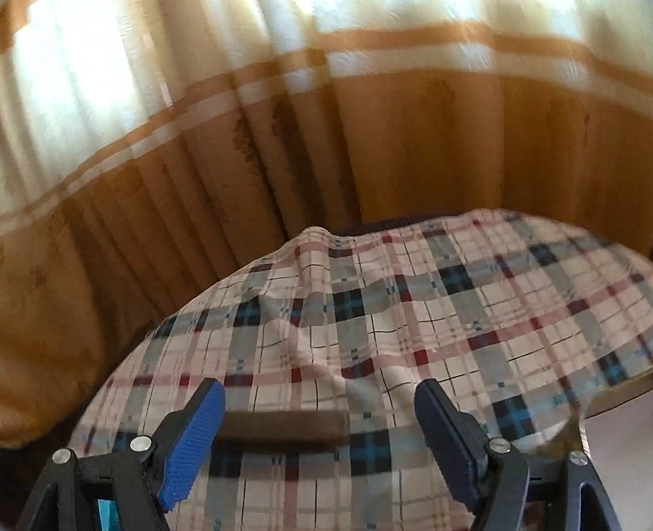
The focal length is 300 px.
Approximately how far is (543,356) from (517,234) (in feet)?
0.38

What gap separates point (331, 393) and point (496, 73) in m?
0.38

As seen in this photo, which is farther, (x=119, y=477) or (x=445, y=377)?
(x=445, y=377)

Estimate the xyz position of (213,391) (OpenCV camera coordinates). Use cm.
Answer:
(-4.1, 4.5, 9.7)

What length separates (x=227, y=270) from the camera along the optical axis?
0.68m

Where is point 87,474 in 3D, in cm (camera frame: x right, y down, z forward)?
(-6.5, 5.4, 4.7)

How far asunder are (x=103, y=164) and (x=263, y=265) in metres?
0.66

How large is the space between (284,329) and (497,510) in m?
0.17

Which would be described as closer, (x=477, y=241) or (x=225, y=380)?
(x=225, y=380)

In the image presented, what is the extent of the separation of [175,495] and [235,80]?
498 millimetres

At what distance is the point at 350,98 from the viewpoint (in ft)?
1.16

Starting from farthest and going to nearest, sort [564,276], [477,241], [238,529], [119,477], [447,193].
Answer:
[447,193] → [477,241] → [564,276] → [238,529] → [119,477]

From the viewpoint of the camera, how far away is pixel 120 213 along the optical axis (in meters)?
0.72

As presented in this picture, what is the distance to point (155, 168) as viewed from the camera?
0.56m

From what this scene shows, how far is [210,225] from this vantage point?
0.61m

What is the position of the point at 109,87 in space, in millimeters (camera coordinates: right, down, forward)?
(-463, -412, 450)

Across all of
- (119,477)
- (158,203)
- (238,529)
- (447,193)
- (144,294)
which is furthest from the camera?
(144,294)

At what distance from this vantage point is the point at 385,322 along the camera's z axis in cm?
19.0

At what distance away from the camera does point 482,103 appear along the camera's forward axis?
295 millimetres

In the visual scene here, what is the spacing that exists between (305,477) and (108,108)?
30.35 inches

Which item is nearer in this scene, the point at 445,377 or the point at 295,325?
the point at 445,377

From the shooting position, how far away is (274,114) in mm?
437

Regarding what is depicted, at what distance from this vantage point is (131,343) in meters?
1.01
